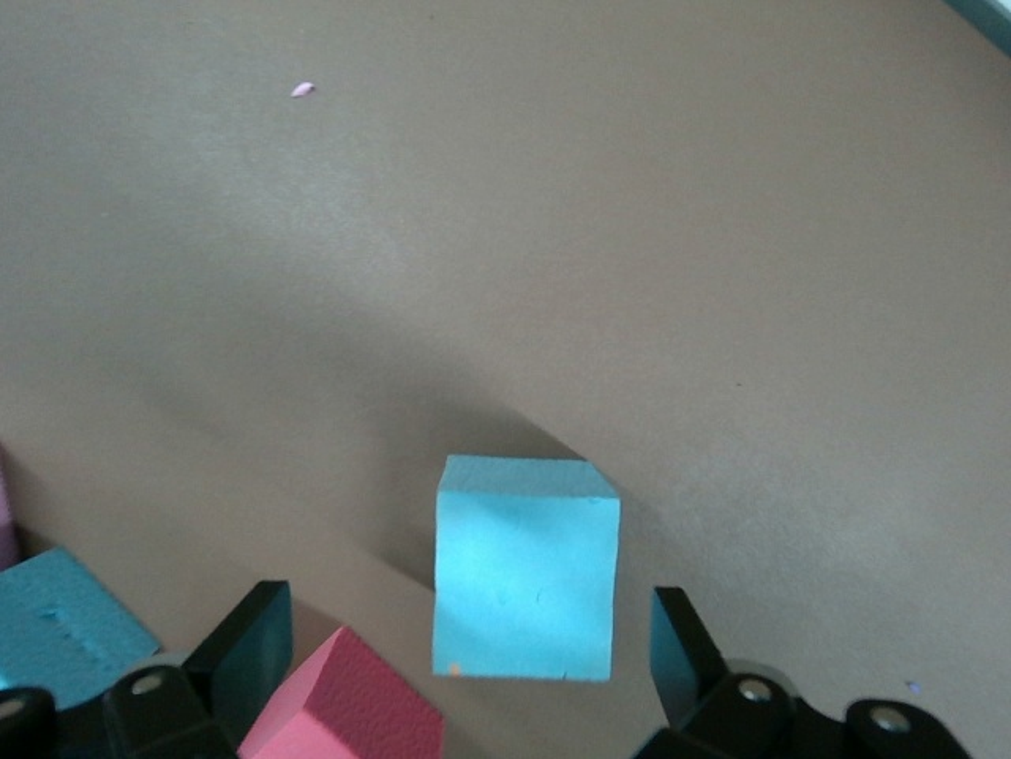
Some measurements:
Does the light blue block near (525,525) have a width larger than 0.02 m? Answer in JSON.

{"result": true}

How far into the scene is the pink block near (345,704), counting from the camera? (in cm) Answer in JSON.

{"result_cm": 21.9}

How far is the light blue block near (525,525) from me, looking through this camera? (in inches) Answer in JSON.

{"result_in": 7.7}

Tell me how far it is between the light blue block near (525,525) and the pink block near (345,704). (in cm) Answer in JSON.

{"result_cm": 9.8}

